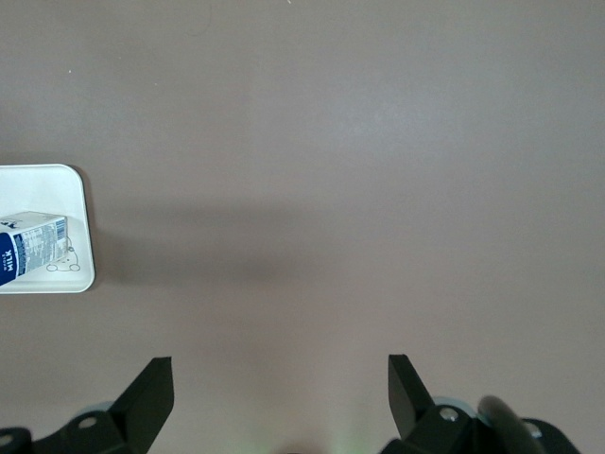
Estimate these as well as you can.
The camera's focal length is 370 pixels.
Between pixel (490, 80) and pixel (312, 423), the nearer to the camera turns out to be pixel (490, 80).
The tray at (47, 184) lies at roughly 23.6 in from the camera.
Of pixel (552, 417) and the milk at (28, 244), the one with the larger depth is pixel (552, 417).
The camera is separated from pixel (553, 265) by 23.5 in.
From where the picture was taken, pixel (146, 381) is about 5.0 in away.
